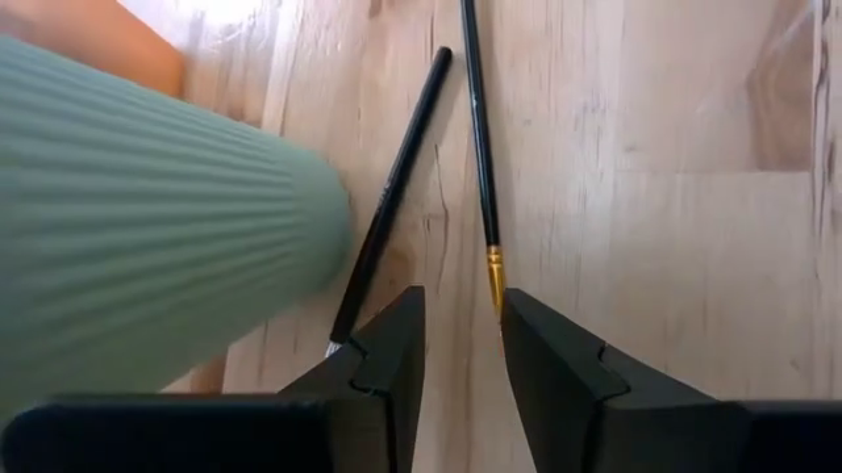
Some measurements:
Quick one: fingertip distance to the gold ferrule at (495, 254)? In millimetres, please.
26 millimetres
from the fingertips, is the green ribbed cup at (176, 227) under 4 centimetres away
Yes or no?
no
